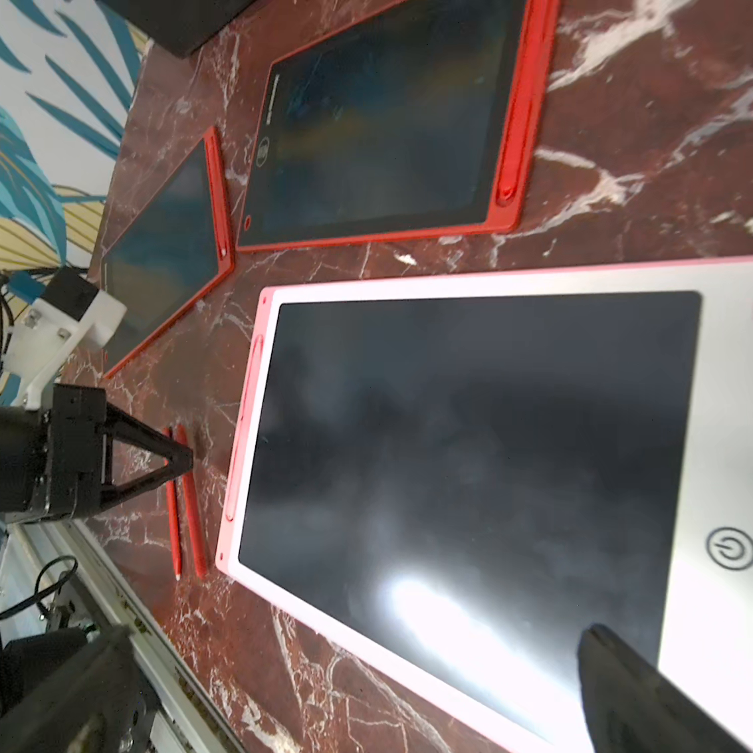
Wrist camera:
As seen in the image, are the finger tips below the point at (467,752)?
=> No
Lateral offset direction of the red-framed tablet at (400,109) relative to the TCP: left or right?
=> Right
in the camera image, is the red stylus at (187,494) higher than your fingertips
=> Yes
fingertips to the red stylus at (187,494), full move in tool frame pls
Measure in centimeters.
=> 13.1 centimeters left; 13.5 centimeters down; 21.6 centimeters forward
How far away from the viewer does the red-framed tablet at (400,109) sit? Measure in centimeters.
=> 26.7 centimeters
